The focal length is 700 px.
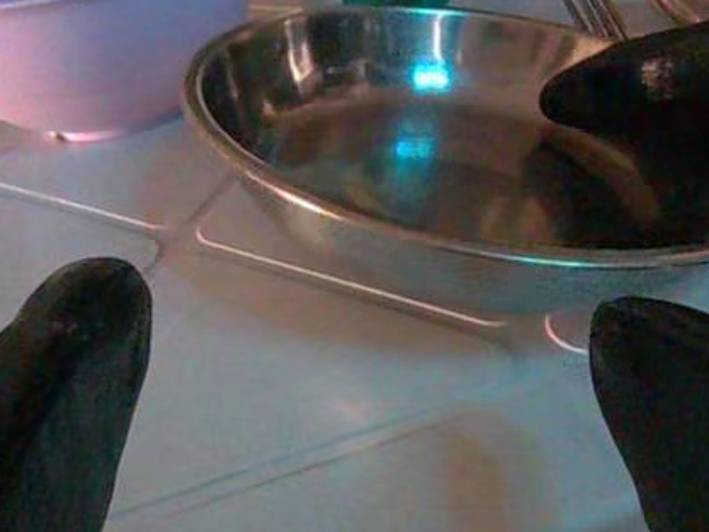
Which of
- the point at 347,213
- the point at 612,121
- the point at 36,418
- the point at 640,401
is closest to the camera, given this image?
the point at 36,418

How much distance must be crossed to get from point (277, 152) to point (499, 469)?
12.6 cm

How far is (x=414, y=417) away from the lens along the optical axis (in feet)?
0.463

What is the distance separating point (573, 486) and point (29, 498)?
0.316 ft

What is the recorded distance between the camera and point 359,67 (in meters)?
0.242

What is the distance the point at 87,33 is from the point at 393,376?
154mm

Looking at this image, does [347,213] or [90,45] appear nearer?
[347,213]

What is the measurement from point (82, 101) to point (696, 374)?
0.736ft

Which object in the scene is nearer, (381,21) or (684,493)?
(684,493)

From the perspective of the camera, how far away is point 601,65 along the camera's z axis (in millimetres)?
206

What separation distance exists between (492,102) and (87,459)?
7.96 inches

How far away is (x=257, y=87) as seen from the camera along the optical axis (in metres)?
0.219

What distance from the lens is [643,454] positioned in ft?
0.285

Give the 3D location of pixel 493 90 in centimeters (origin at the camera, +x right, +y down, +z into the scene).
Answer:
(4.9, -6.2, 24.5)

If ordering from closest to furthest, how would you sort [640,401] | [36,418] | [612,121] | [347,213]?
[36,418]
[640,401]
[347,213]
[612,121]

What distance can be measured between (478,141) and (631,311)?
0.147 meters

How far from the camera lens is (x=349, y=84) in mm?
241

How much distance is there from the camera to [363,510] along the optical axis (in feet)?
0.408

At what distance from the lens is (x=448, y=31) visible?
0.247 meters

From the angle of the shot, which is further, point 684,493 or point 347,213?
point 347,213

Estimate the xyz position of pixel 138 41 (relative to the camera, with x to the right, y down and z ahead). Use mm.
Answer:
(-73, -76, 230)

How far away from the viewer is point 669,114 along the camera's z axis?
0.634 ft

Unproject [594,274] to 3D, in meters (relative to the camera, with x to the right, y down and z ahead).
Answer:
(0.045, 0.002, 0.133)
